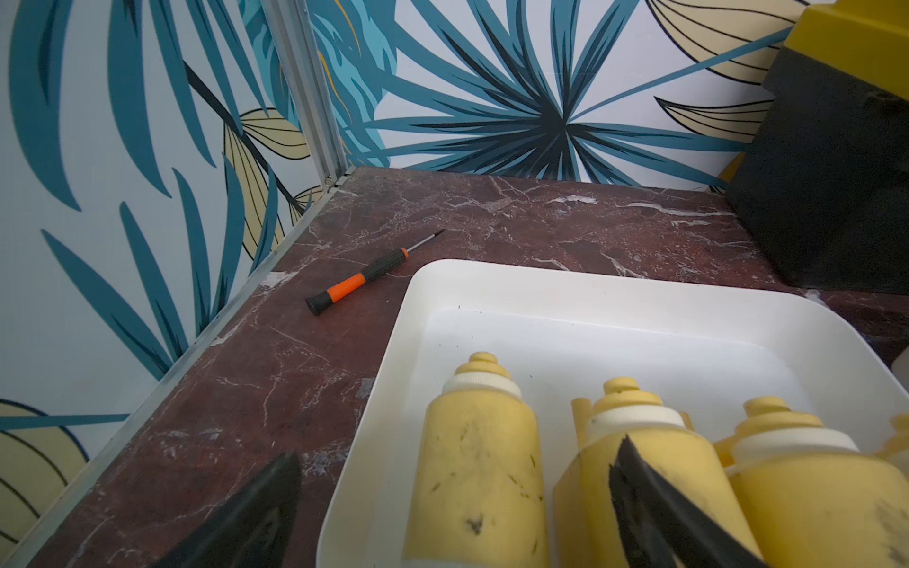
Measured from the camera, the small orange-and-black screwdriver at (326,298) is 25.8 cm away.
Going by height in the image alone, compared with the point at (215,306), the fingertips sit lower.
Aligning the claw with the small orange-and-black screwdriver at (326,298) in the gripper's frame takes 10.3 cm left and 3.9 cm down.
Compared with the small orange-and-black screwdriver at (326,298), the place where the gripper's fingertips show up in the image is lower.
